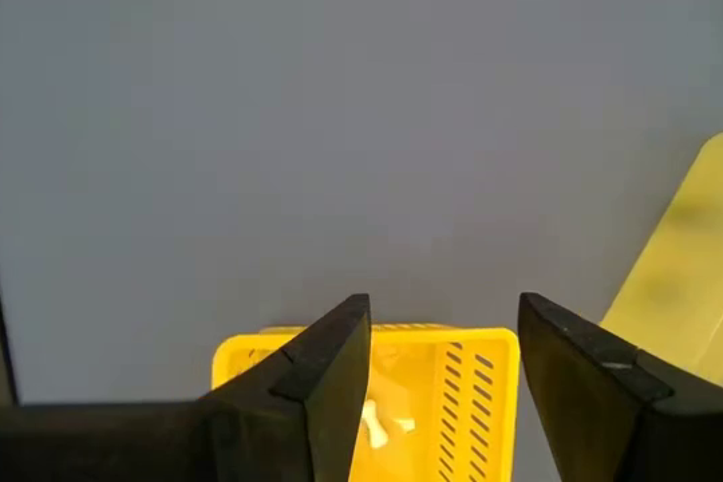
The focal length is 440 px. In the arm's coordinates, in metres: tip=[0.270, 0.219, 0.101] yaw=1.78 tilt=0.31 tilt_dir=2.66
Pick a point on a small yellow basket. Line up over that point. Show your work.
Small yellow basket: at (410, 386)
Where the gripper would land: (386, 251)
Gap right in the image ≈ 0.012 m
Gap up in the image ≈ -0.070 m
Image right, in the arm's axes = (cos(yaw), sin(yaw)) = (cos(1.78), sin(1.78)) = (-0.208, 0.978)
Image up, in the arm's axes = (-sin(yaw), cos(yaw)) = (-0.978, -0.208)
Move = gap right × image right + gap up × image up = 0.012 × (-0.208, 0.978) + (-0.070) × (-0.978, -0.208) = (0.066, 0.026) m
Target = tip + move = (0.270, 0.219) + (0.066, 0.026) = (0.336, 0.245) m
Length of the move = √(0.066² + 0.026²) = 0.071 m
Already lined up (within 0.02 m)? 0.071 ≥ 0.02, so no
